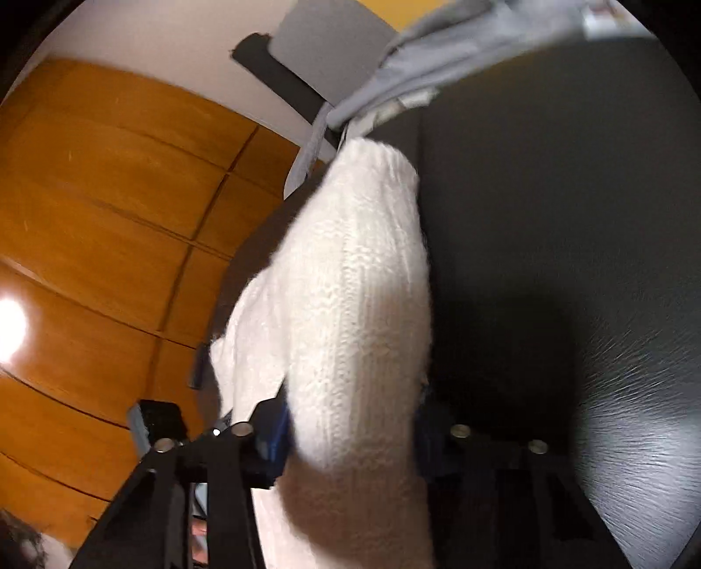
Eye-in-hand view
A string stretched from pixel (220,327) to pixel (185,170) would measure 73.6 cm.
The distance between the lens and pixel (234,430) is 7.9 cm.
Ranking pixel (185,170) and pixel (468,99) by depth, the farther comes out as pixel (185,170).
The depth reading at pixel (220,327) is 70.2 cm.
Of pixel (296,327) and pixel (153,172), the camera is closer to pixel (296,327).
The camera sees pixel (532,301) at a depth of 11.9 cm.
